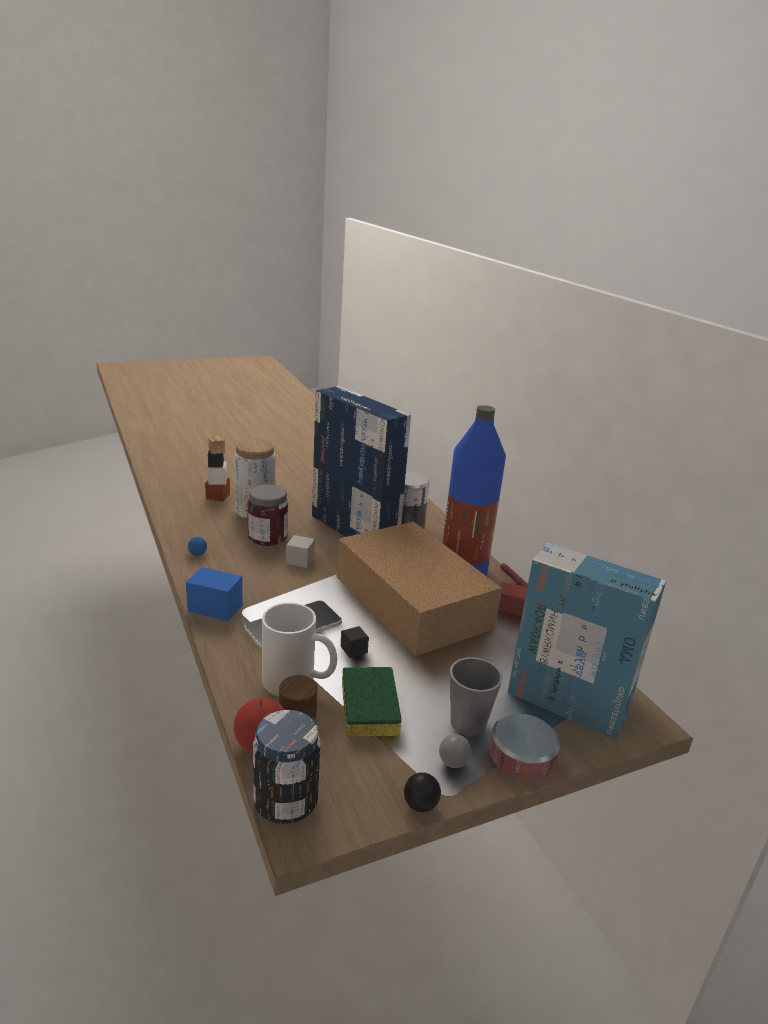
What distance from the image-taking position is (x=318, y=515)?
57.39 inches

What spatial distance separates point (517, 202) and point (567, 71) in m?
0.61

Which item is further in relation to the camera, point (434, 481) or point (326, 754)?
point (434, 481)

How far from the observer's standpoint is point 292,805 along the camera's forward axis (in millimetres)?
788

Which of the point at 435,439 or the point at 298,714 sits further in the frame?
the point at 435,439

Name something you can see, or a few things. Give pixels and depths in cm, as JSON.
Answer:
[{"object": "can", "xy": [524, 746], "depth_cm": 88.9}, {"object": "mug", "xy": [291, 646], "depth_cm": 95.2}]

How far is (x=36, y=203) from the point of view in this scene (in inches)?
135.23

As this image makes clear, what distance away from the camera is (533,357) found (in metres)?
1.62

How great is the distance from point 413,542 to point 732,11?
2.98 metres

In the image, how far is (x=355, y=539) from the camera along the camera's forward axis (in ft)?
4.06

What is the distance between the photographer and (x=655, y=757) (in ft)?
3.14

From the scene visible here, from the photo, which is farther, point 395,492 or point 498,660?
point 395,492

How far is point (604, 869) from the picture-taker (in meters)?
1.62

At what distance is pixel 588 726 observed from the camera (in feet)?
3.20

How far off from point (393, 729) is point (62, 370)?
349.9 cm

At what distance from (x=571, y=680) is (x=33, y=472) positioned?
131.95 inches

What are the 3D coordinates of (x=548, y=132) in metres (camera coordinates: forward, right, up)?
(3.561, 0.808, 1.865)

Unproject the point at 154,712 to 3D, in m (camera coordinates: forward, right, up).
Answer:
(2.184, -0.692, -0.604)
